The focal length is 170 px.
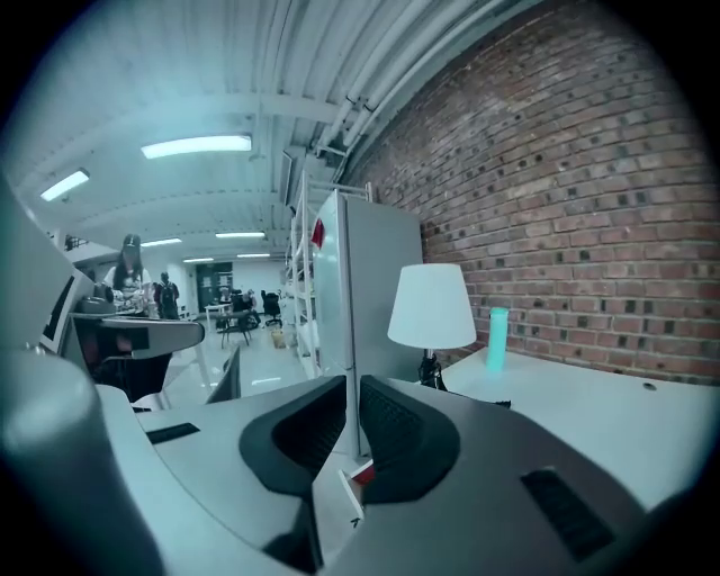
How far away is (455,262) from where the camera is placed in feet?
2.800

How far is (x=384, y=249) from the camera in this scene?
0.845 m

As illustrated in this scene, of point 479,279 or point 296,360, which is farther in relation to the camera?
point 296,360

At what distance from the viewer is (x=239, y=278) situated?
386.3cm

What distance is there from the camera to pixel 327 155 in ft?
5.391

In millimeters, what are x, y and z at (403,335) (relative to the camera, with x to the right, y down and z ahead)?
(99, 98, 348)

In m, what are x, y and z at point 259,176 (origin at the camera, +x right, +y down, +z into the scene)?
(-1.555, -1.824, 2.189)

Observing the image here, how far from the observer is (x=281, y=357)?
96.70 inches

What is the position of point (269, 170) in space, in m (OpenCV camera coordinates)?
(-1.334, -1.833, 2.109)

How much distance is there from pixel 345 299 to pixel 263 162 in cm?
255.5

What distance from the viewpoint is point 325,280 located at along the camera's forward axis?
0.913m

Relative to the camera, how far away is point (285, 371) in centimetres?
198.5

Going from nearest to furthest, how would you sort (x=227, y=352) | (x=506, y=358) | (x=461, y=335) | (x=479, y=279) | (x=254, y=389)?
(x=461, y=335) < (x=506, y=358) < (x=479, y=279) < (x=254, y=389) < (x=227, y=352)

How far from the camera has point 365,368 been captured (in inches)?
31.25

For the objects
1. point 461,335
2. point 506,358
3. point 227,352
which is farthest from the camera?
point 227,352

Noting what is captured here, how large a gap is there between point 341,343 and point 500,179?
3.527 feet

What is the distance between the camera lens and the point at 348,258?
758mm

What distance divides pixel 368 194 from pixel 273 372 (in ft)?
7.677

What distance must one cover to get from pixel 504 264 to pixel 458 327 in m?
0.580

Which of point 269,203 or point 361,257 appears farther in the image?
point 269,203

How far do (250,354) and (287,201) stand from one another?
270.6 cm

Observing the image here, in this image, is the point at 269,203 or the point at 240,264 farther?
the point at 240,264

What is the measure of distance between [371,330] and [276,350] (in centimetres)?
258.7
